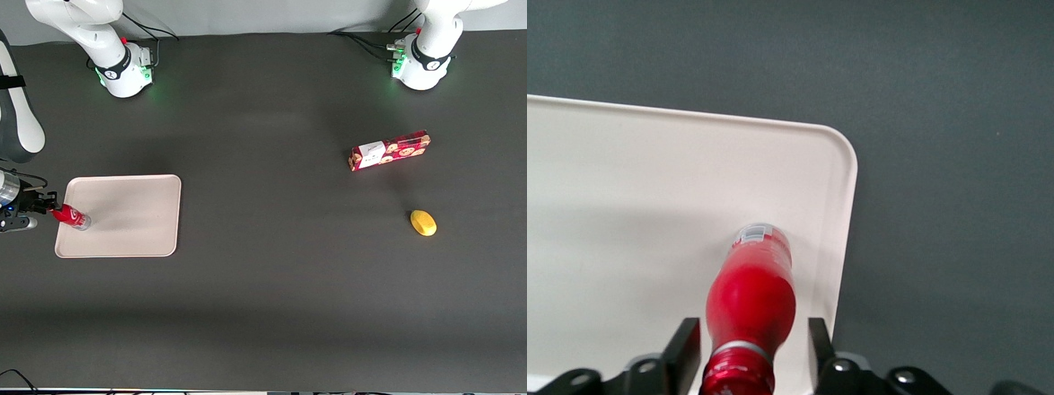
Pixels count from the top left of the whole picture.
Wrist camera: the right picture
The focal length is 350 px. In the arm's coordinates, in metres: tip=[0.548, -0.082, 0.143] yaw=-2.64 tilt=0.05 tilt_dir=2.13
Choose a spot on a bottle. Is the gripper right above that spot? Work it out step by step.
Bottle: pixel (750, 304)
Going straight down, the gripper lands at: (749, 334)
Gap right in the image ≈ 0.001 m
Gap up in the image ≈ 0.014 m
Image right, in the arm's axes = (cos(yaw), sin(yaw)) = (cos(-2.64), sin(-2.64)) = (-0.877, -0.481)
Image up, in the arm's axes = (-sin(yaw), cos(yaw)) = (0.481, -0.877)
Move = gap right × image right + gap up × image up = 0.001 × (-0.877, -0.481) + 0.014 × (0.481, -0.877) = (0.006, -0.013) m
New position = tip + move = (0.548, -0.082) + (0.006, -0.013) = (0.554, -0.095) m
Distance to move = √(0.006² + (-0.013)²) = 0.014 m
Lined up (within 0.02 m)? 0.014 < 0.02, so yes
